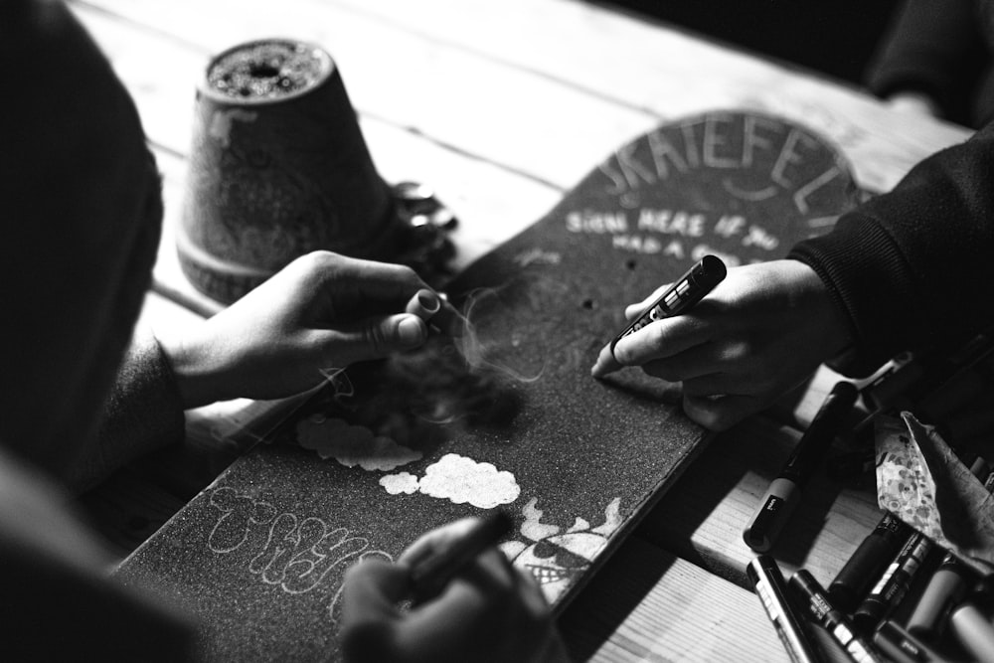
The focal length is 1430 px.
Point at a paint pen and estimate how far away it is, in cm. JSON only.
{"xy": [798, 469], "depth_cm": 93.6}
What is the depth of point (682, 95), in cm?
130.7
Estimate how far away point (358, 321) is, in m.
1.00
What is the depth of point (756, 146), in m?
1.19
